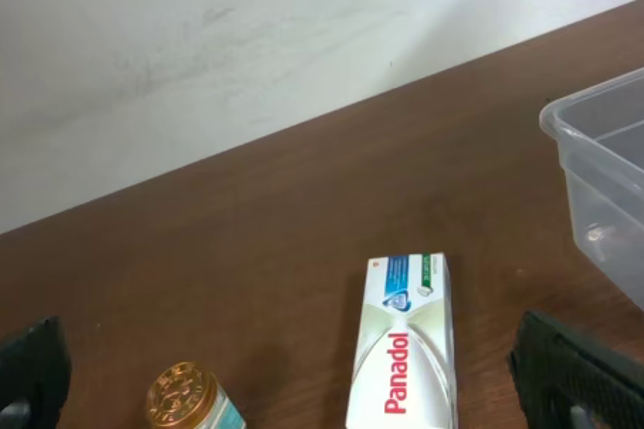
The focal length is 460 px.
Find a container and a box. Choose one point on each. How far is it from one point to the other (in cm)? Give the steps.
Container: pixel (187, 402), depth ≈ 22.9 cm
Box: pixel (402, 385), depth ≈ 23.3 cm
Difference across the image ≈ 10.8 cm
Depth difference = 23.3 − 22.9 = 0.4 cm
Total distance = √(difference across the image² + depth difference²) = √(10.8² + 0.4²) = 10.8 cm
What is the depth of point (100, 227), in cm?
56.9
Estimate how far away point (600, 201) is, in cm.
24.2
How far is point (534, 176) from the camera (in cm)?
37.4
